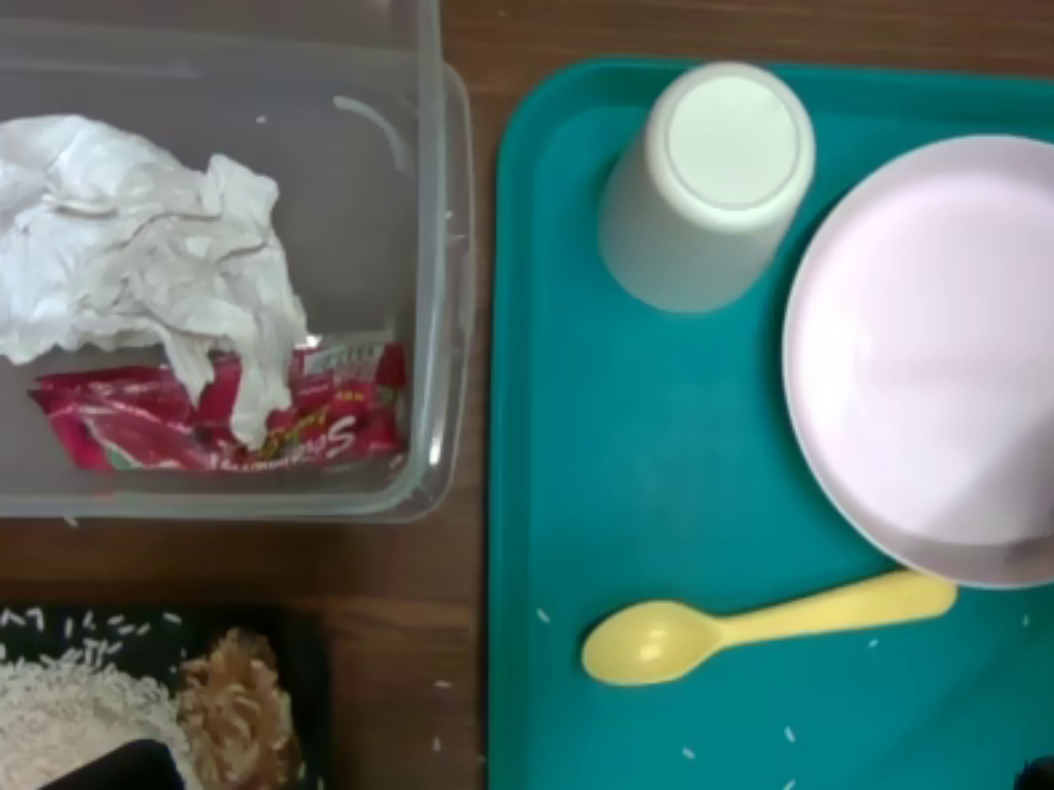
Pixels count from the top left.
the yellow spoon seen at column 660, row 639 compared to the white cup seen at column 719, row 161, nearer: the white cup
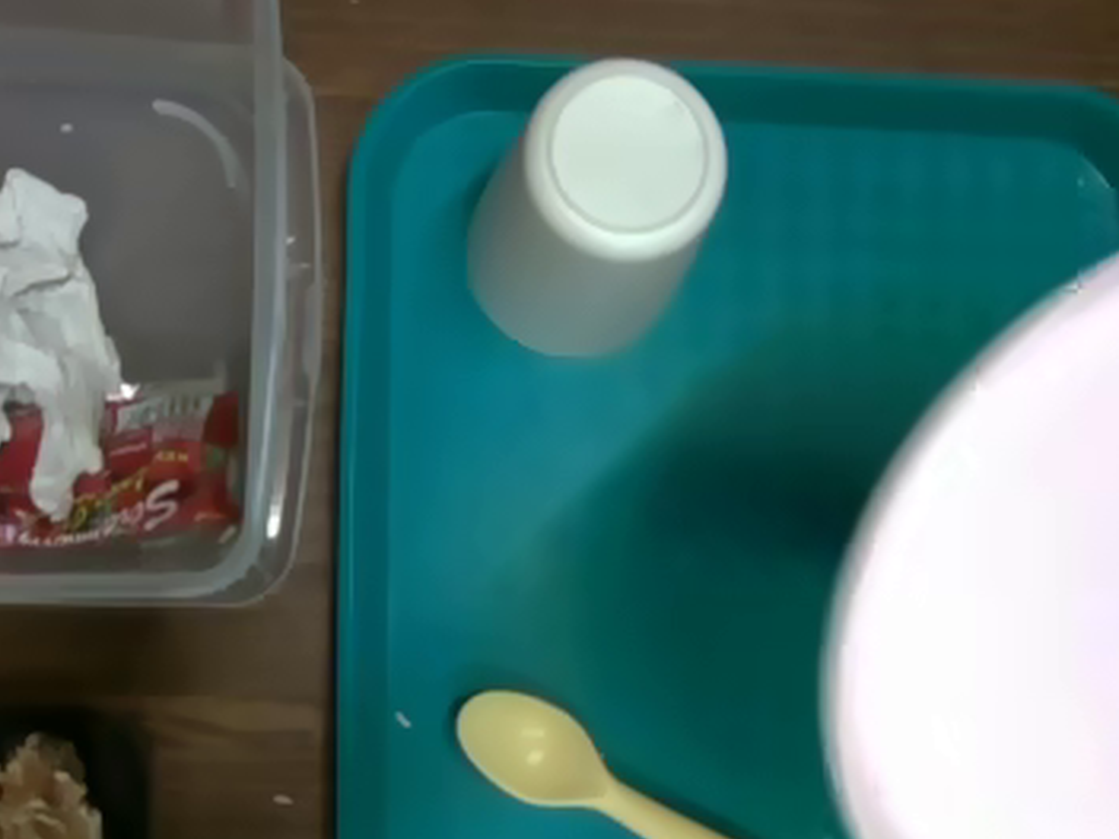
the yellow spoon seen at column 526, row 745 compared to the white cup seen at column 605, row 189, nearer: the white cup
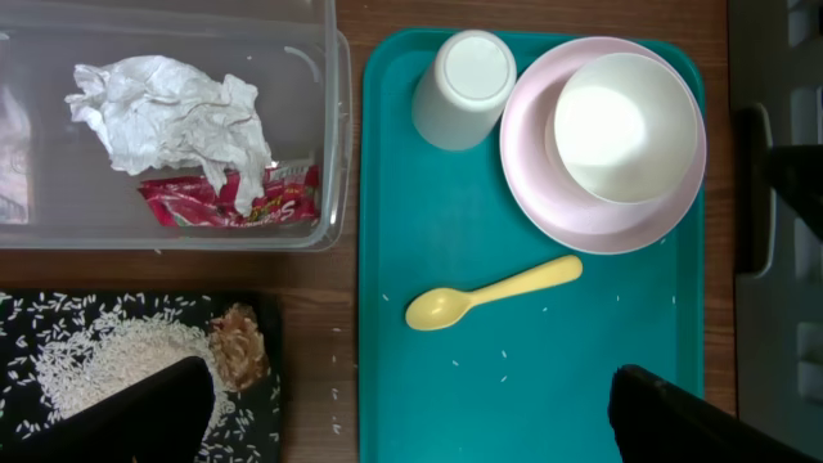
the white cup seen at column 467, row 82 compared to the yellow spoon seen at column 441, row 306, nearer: the white cup
